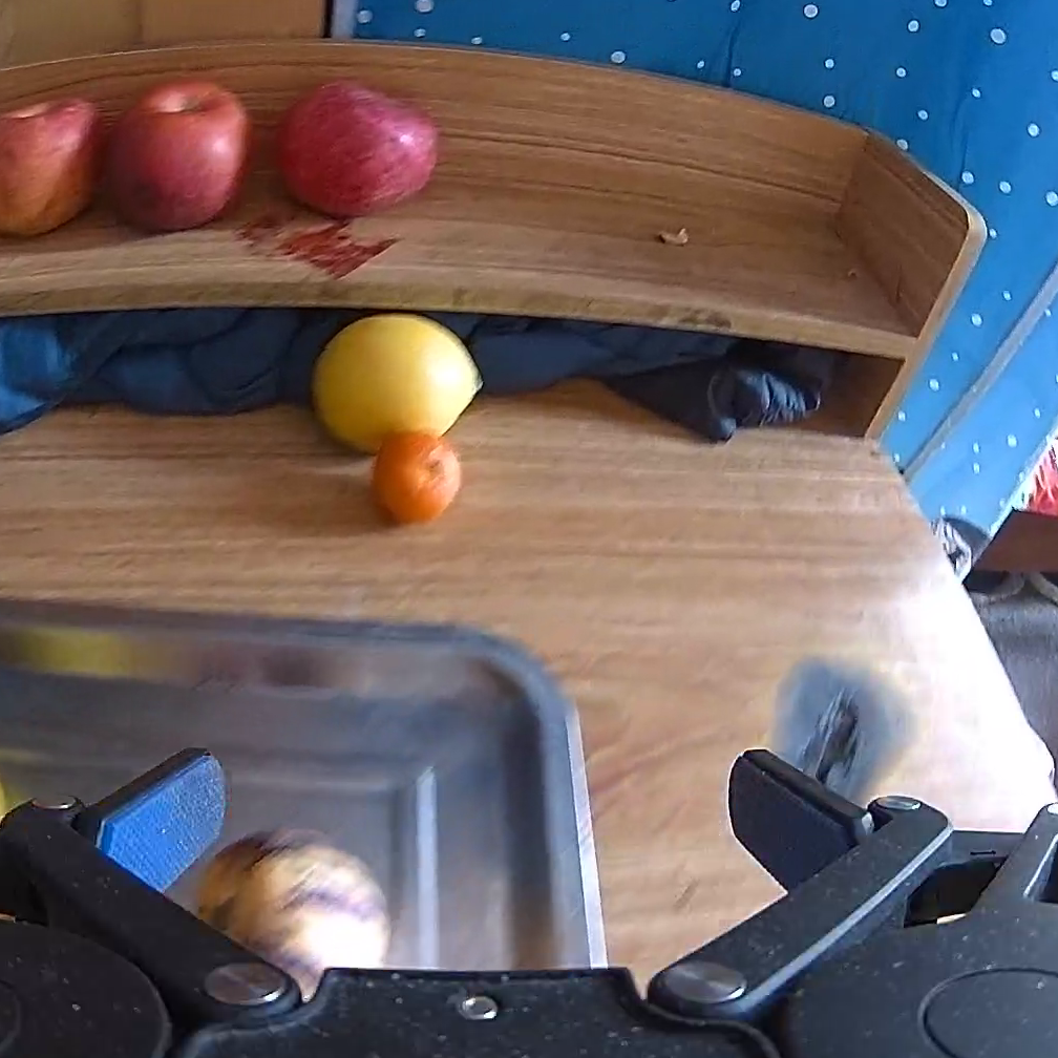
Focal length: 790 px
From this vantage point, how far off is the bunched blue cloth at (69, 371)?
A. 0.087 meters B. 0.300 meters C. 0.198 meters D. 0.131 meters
B. 0.300 meters
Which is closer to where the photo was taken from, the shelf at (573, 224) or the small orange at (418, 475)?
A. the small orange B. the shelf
A. the small orange
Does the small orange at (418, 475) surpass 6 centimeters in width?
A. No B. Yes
A. No
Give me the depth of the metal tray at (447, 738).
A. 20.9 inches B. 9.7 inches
B. 9.7 inches
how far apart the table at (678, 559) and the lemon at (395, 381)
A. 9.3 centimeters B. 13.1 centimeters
B. 13.1 centimeters
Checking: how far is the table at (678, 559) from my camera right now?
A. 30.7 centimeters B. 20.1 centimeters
A. 30.7 centimeters
